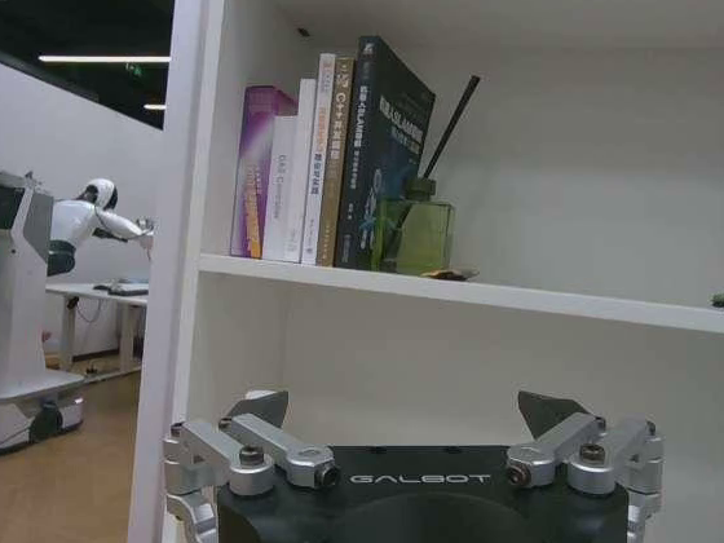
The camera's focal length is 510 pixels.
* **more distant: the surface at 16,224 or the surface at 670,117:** surface at 16,224
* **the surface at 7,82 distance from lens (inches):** 139.0
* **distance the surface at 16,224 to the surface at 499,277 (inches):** 96.9
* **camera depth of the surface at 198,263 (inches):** 22.0
